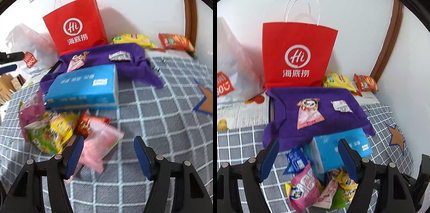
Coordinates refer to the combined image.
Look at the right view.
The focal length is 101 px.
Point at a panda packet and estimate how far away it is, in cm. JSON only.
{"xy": [308, 113], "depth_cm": 29.6}
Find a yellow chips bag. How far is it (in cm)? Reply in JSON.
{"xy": [336, 80], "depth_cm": 44.4}
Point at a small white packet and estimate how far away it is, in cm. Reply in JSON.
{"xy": [341, 106], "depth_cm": 36.4}
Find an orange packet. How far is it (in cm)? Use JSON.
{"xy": [366, 83], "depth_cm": 51.8}
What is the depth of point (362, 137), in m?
0.246
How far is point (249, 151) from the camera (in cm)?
22.1
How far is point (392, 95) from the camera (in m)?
0.492
